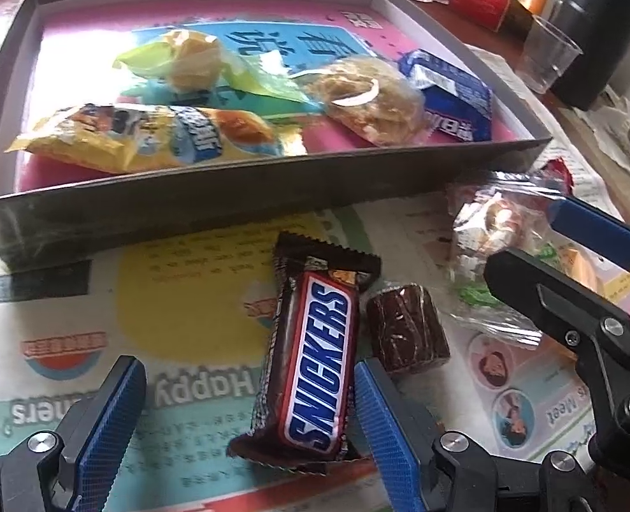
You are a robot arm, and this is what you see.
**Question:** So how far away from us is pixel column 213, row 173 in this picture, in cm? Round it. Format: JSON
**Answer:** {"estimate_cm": 12}

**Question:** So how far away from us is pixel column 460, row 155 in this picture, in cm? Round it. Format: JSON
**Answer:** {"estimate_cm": 17}

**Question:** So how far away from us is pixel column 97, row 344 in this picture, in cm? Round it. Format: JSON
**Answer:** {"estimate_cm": 12}

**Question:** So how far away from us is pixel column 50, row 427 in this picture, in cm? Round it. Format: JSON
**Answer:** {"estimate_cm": 10}

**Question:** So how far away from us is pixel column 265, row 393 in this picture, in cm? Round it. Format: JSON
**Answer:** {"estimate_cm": 11}

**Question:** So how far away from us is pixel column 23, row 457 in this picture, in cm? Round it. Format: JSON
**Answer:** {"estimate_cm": 6}

